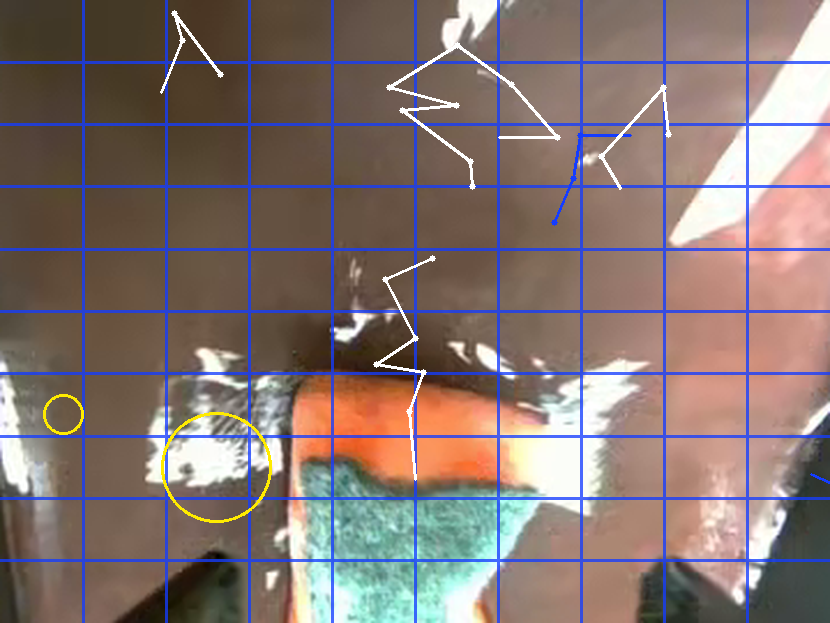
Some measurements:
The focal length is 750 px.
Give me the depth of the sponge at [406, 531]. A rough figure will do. 5 inches
